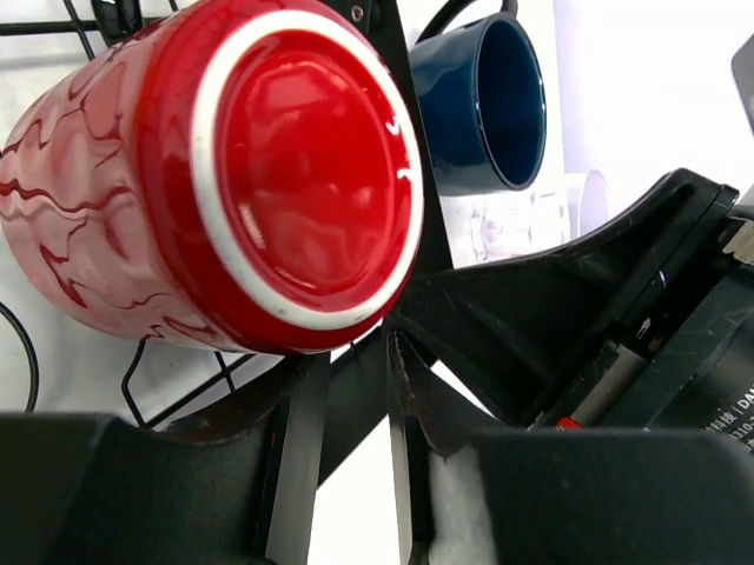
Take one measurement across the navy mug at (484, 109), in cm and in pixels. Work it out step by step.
True size ≈ 7.9 cm
Opposite edges: (466, 26), (501, 187)
Size in pixels = √((501 - 466)² + (187 - 26)²) = 165 px
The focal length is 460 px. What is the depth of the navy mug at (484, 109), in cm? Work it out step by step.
Depth = focal length · true size / size in pixels = 460 · 7.9 / 165 = 22.0 cm
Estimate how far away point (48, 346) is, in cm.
15.6
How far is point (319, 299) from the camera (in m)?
0.100
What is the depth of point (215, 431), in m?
0.070
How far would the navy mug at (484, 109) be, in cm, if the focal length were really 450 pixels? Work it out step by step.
Depth = focal length · true size / size in pixels = 450 · 7.9 / 165 = 21.5 cm
